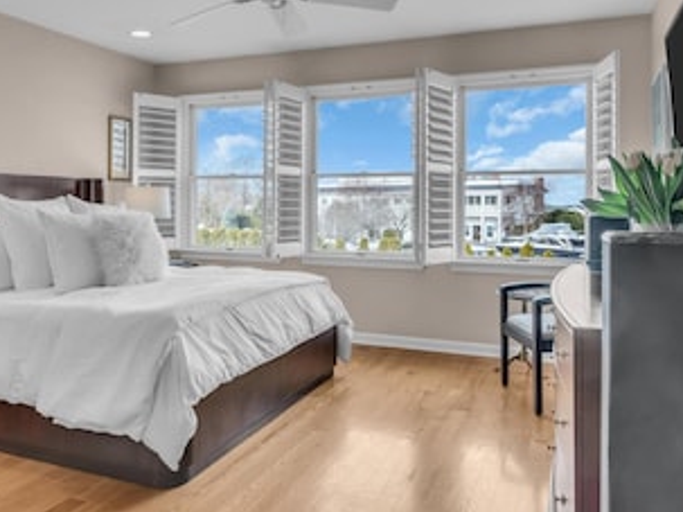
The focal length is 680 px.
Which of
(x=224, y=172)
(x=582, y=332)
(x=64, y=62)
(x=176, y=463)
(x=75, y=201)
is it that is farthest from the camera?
(x=224, y=172)

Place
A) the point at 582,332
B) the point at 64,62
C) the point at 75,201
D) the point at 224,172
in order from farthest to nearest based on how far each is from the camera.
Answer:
the point at 224,172 > the point at 64,62 > the point at 75,201 > the point at 582,332

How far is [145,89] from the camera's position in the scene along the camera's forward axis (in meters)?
6.12

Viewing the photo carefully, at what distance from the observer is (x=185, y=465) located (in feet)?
9.63

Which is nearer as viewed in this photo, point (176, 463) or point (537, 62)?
point (176, 463)

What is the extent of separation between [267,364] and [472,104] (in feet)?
9.93

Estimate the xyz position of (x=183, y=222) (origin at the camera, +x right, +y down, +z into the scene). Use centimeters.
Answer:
(-154, -33, 640)

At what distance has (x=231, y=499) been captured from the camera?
9.18 ft

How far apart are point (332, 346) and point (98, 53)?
317 centimetres

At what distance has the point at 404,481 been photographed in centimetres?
306

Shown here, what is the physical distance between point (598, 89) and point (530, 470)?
9.67 ft

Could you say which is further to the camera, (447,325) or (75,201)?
(447,325)

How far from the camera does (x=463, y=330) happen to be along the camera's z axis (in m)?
5.55

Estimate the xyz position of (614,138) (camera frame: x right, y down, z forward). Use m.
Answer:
(1.79, -0.80, 4.74)

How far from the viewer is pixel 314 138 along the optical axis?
602 cm

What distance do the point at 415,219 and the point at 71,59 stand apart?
3.06m

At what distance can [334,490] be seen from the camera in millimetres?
2937

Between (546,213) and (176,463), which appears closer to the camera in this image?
(176,463)

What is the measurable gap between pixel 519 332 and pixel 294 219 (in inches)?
94.1

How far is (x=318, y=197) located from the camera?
608cm

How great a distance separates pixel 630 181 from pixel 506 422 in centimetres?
237

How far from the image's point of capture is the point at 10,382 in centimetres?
301

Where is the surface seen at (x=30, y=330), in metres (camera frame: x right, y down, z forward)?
(-1.44, 0.34, 3.01)
